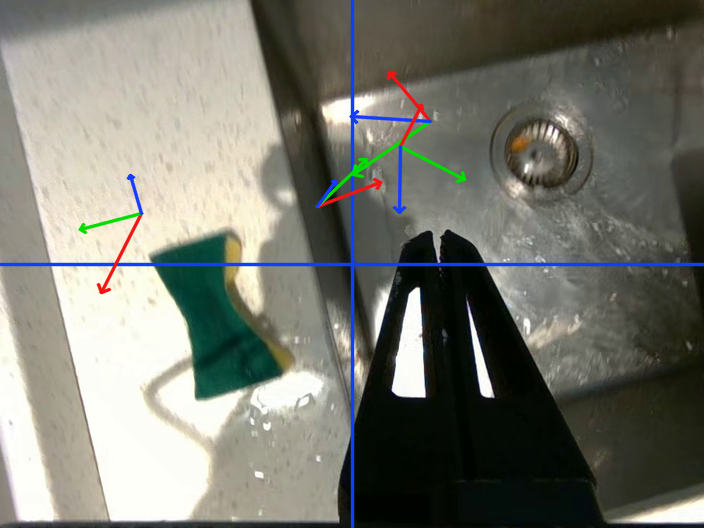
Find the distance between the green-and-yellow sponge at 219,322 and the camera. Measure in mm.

about 290 millimetres

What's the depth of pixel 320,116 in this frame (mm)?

about 531 millimetres

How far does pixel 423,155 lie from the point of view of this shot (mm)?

about 532 millimetres

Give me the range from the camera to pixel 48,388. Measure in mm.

about 287 millimetres

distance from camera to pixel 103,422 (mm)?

about 289 millimetres

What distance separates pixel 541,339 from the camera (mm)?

about 500 millimetres

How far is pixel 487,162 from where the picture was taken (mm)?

about 527 millimetres

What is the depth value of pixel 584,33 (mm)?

about 477 millimetres

